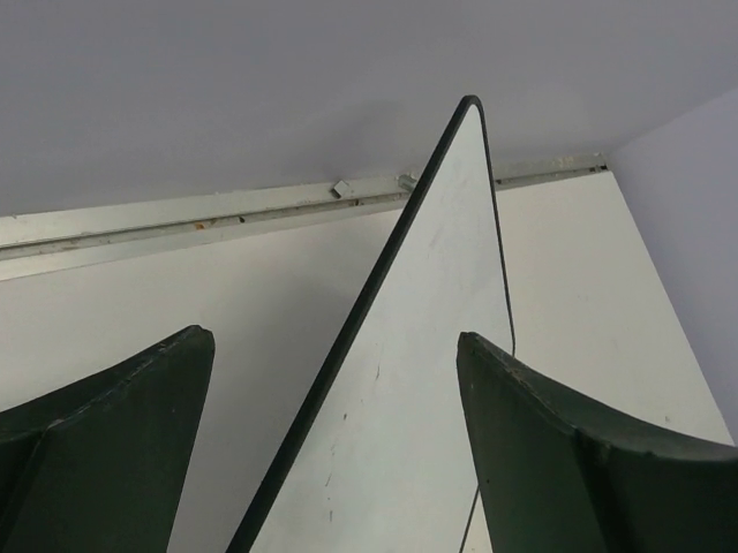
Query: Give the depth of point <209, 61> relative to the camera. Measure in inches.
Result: Point <209, 61> sits about 9.9in away.
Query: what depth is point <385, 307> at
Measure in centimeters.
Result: Depth: 23.5cm.
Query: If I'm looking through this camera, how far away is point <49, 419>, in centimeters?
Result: It's roughly 7.6cm from the lens.
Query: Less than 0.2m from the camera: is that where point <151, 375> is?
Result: yes
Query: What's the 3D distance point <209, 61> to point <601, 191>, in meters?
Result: Best guess: 0.755m.
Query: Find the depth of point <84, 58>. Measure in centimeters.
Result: Looks like 21.5cm.
